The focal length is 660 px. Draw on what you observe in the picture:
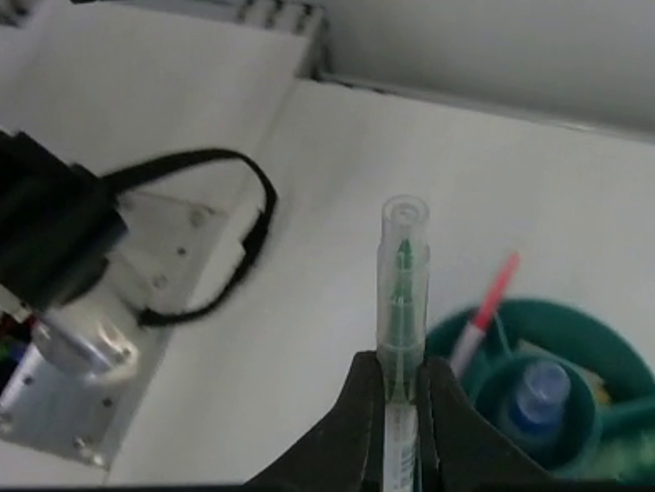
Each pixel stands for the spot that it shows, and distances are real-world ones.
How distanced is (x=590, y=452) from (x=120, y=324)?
1.012ft

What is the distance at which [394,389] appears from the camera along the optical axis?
139 millimetres

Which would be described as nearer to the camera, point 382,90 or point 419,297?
point 419,297

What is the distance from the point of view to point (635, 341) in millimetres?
434

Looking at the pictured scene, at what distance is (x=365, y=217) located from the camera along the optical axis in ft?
1.70

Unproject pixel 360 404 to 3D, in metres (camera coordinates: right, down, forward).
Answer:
(0.006, 0.028, 0.114)

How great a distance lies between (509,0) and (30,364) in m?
0.48

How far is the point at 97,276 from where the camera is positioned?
41.1 centimetres

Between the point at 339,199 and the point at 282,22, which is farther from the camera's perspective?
the point at 282,22

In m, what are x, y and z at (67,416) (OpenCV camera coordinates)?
(-0.170, 0.112, 0.450)

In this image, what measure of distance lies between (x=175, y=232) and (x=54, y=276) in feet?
0.50

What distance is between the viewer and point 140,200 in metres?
0.53

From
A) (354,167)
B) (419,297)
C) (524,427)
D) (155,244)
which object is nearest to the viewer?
(419,297)

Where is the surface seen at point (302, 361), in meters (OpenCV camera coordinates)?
(-0.017, 0.080, 0.460)

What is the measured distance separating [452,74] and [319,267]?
0.29 meters

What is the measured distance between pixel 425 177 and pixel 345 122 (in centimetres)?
9.0

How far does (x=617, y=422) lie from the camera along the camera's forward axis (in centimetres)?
32.6

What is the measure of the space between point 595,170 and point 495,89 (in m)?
0.18

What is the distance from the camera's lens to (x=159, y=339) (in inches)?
18.82

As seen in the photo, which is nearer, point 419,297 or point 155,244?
point 419,297

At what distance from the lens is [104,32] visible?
653 mm

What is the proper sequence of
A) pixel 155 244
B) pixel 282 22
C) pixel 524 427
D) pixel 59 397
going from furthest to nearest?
pixel 282 22 → pixel 155 244 → pixel 59 397 → pixel 524 427

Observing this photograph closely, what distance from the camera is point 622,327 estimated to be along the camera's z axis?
440 mm
